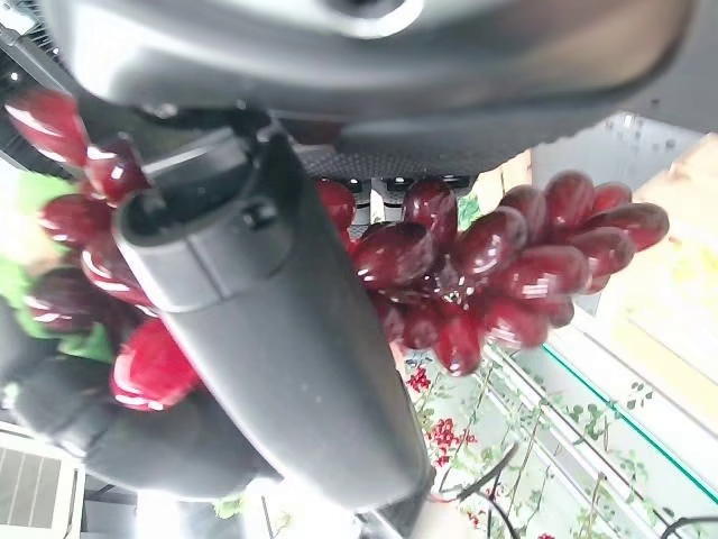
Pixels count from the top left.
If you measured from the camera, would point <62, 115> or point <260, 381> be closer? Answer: point <260, 381>
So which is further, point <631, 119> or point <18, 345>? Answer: point <631, 119>
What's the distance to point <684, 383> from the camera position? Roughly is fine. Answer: 24in
